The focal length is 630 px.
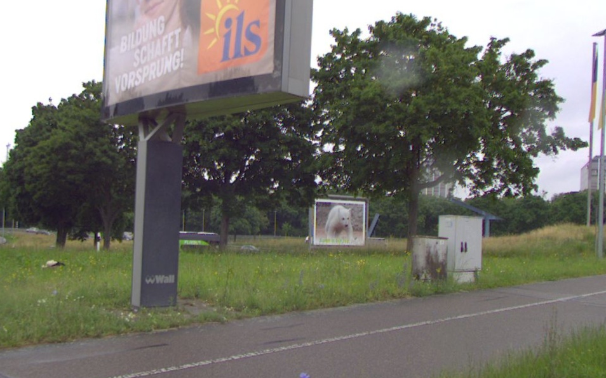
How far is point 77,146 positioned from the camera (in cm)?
3906

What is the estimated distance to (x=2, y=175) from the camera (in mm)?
50698

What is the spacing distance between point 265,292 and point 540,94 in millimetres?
28442

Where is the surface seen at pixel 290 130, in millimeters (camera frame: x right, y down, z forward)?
(-786, -3212, 36813)

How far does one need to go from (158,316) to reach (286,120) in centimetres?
3022

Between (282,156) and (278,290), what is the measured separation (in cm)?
2615

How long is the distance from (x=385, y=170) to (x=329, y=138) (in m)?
3.56

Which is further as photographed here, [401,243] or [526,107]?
[401,243]

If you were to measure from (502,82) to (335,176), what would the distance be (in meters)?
10.6

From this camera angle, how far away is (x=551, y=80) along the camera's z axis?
3328cm

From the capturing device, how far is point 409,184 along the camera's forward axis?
37485 mm

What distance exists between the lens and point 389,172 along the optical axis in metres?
34.6

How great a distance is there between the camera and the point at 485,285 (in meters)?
13.3

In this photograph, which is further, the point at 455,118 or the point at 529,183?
the point at 529,183

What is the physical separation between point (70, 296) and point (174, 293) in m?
1.61

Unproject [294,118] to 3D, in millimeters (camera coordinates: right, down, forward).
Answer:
(-589, -3917, 37206)

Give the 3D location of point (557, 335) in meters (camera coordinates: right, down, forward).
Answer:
(3.05, 1.74, 8.19)

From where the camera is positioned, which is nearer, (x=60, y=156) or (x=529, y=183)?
(x=529, y=183)

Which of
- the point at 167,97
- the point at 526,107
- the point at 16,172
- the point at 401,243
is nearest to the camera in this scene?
the point at 167,97

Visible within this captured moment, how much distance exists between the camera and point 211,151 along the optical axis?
3443 cm

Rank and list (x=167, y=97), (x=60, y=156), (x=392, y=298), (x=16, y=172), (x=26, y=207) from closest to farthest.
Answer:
(x=167, y=97)
(x=392, y=298)
(x=60, y=156)
(x=16, y=172)
(x=26, y=207)

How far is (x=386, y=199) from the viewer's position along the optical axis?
43.0 m

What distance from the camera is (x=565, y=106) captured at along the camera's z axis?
34485 mm
